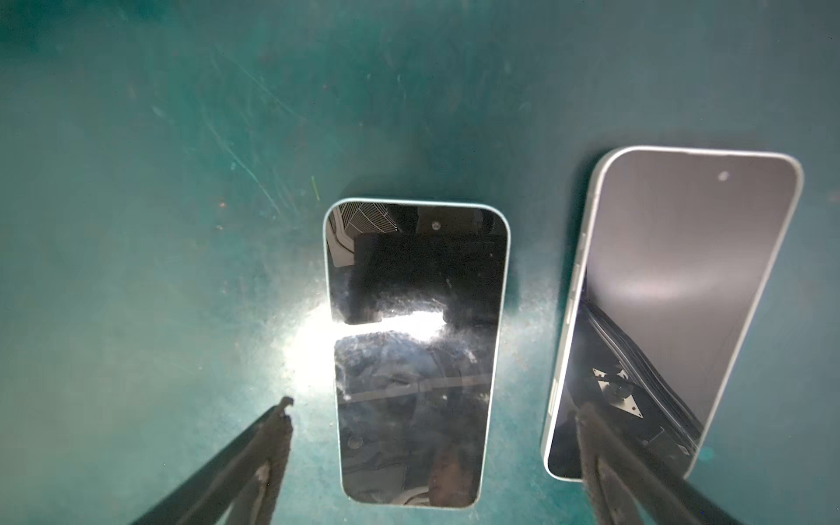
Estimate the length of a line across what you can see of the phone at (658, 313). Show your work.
Real span ~ 7.7 cm
Edges: (567, 296), (746, 331)
Span in pixels = sqrt((746 - 567)**2 + (331 - 296)**2) = 182 px
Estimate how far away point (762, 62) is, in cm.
10.5
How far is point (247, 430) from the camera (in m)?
0.08
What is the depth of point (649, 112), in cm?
11.0
